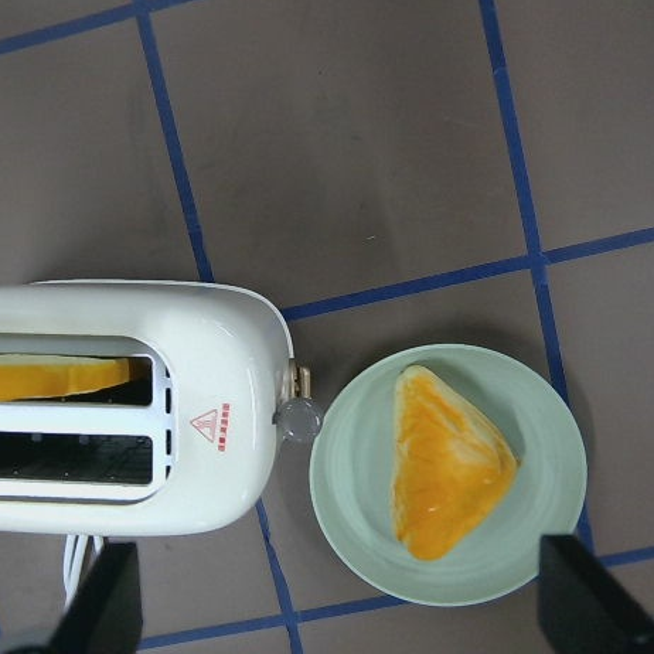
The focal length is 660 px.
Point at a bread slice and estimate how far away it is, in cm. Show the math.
Position in the image: (455, 470)
Edge pixels: (452, 547), (457, 393)
Size in pixels = √((457 - 452)² + (547 - 393)²) = 154 px
Physical size ≈ 11.2 cm
Depth = focal length × physical size / size in pixels = 660 × 11.2 / 154 = 48.0 cm
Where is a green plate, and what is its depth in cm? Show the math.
Position in the image: (496, 561)
Edge pixels: (361, 577), (530, 370)
Size in pixels = √((530 - 361)² + (577 - 370)²) = 267 px
Physical size ≈ 19.7 cm
Depth = focal length × physical size / size in pixels = 660 × 19.7 / 267 = 48.7 cm
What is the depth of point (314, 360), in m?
0.50
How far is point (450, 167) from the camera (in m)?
0.47
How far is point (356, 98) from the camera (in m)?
0.47
